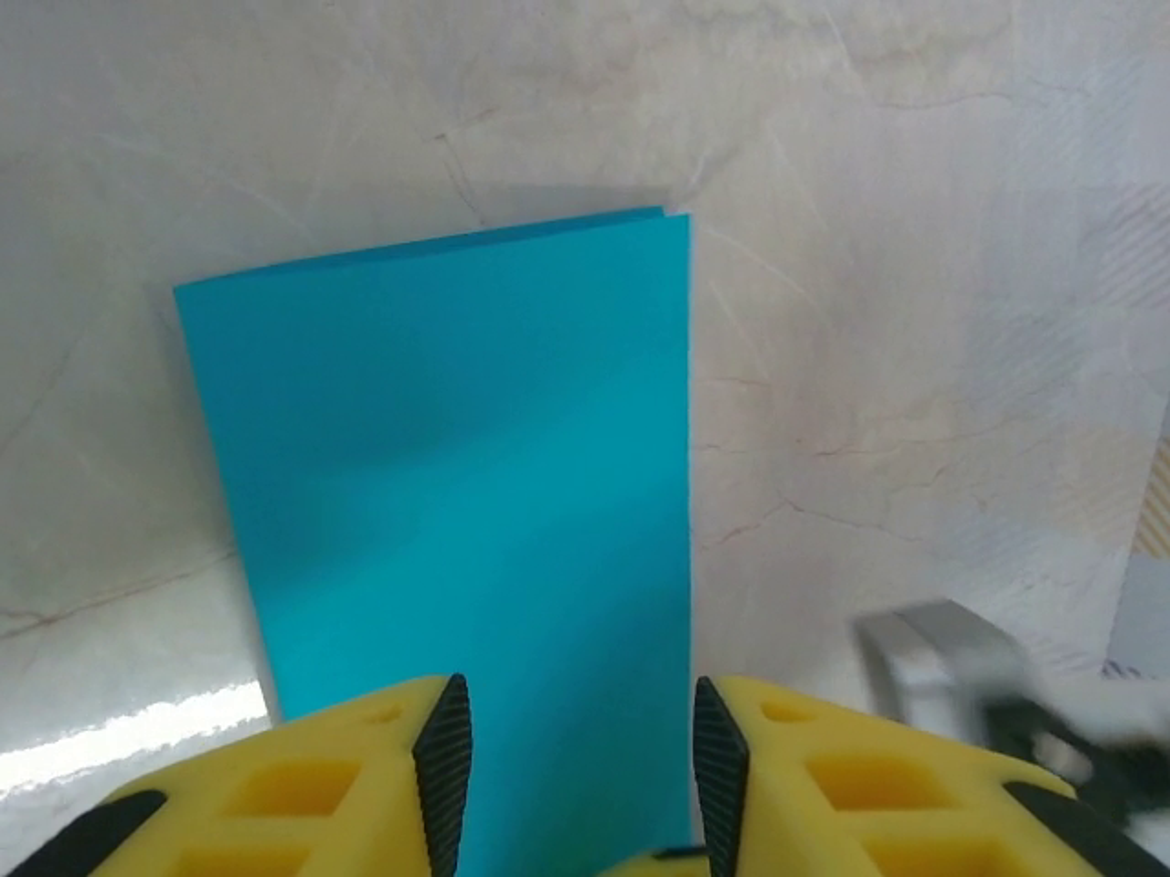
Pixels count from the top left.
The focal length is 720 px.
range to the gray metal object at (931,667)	129 millimetres
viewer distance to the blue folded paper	132 millimetres
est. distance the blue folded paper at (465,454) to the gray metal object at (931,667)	93 millimetres
